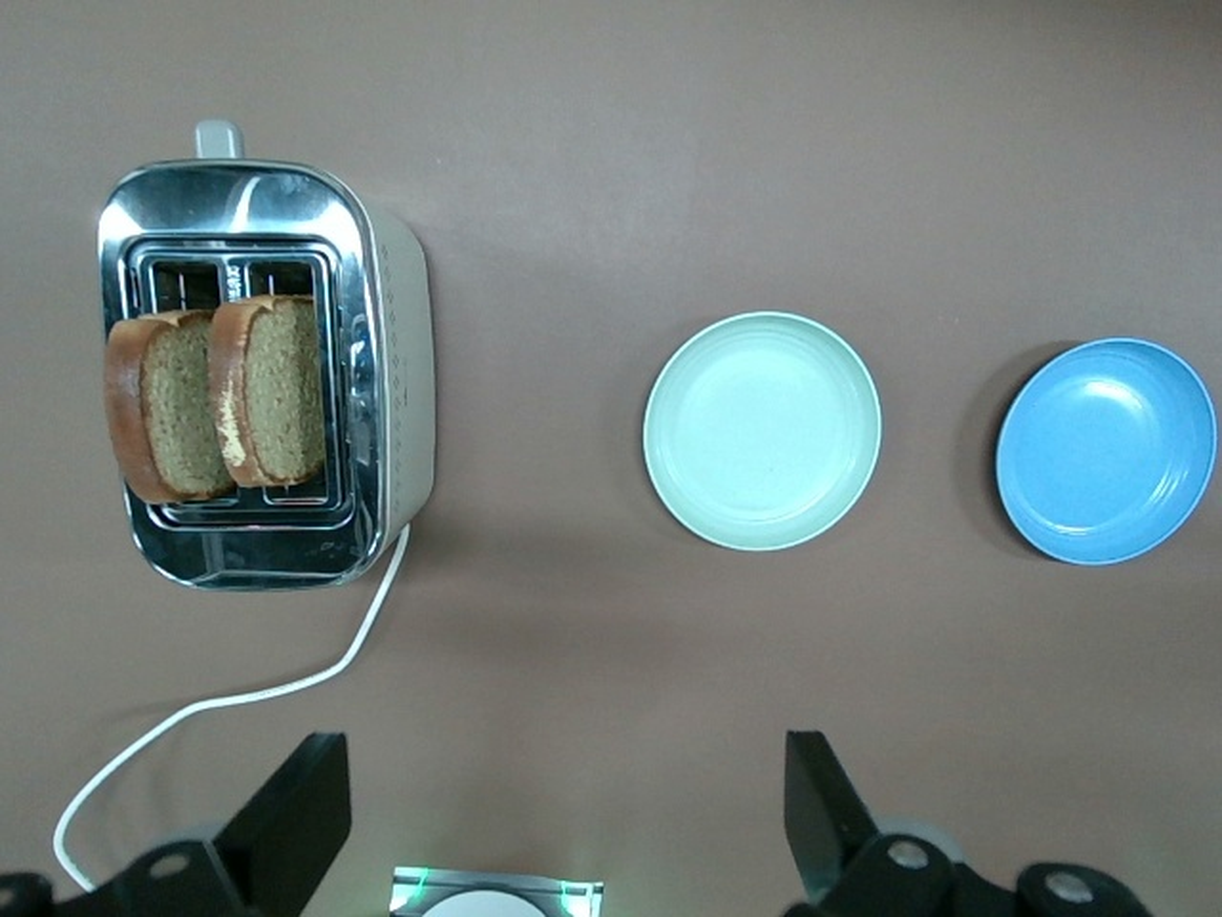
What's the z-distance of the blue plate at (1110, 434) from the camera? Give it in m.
0.643 meters
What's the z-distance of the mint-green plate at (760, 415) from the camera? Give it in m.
0.625 meters
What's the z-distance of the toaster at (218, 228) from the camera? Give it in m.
0.403 meters
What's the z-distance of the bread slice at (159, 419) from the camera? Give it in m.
0.387 meters
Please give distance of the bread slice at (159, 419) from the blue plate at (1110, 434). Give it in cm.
72.1 centimeters
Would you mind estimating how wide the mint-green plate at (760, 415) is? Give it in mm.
199 millimeters
